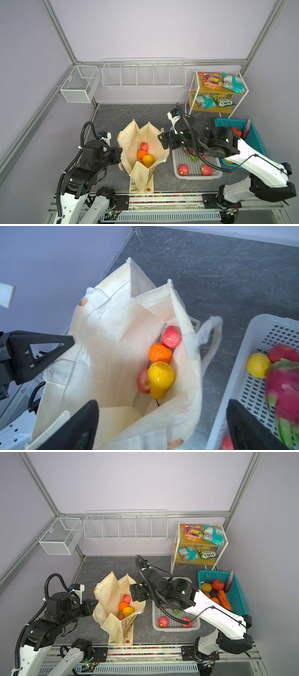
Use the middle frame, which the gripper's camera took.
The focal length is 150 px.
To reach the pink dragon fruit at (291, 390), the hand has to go right.
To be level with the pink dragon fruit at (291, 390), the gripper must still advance 13 centimeters.
